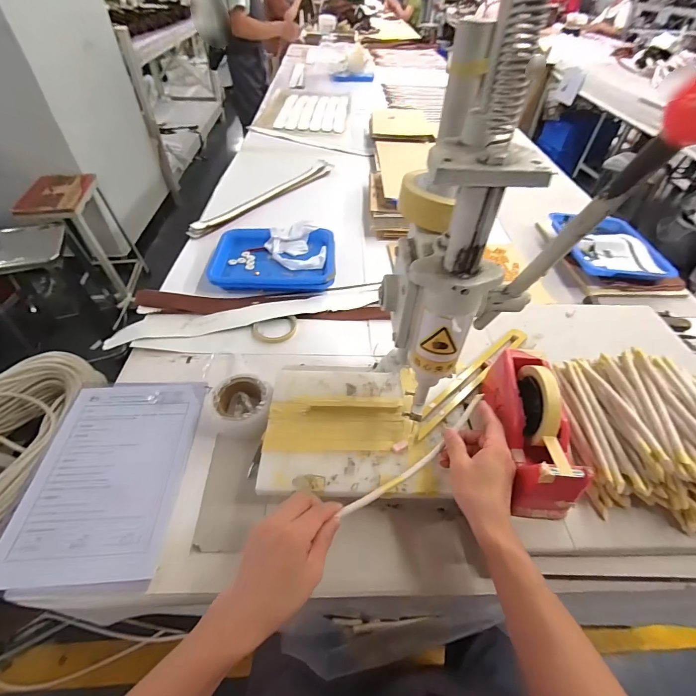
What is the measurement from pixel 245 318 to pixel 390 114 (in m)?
1.219

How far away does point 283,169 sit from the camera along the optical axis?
47.06 inches

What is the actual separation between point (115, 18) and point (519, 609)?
2907 millimetres

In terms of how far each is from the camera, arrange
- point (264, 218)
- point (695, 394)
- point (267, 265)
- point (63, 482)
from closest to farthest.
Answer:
point (695, 394) < point (63, 482) < point (267, 265) < point (264, 218)

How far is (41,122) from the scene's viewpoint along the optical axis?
1.369 meters

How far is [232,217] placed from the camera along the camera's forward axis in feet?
3.284

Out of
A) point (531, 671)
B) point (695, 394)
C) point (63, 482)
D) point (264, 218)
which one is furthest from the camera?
point (264, 218)

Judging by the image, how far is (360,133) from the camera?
1493mm

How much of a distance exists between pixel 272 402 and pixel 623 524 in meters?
0.483

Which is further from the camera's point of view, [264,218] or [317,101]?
[317,101]

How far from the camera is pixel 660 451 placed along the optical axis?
1.342 feet

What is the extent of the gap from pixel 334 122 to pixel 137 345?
139.1 centimetres

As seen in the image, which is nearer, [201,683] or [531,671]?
[201,683]

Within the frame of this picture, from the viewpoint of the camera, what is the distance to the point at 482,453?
1.375 ft

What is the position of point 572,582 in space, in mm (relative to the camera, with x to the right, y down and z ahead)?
(280, 292, 444)

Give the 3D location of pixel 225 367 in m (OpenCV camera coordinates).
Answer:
(-0.226, 0.036, 0.655)

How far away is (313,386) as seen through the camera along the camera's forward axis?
565mm

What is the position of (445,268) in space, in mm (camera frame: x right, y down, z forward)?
(91, -74, 332)

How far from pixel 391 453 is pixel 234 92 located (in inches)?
81.84

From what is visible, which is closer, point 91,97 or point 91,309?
point 91,309

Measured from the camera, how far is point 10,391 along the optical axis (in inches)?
31.30

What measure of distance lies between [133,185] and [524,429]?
2169 millimetres

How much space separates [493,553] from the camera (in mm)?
373
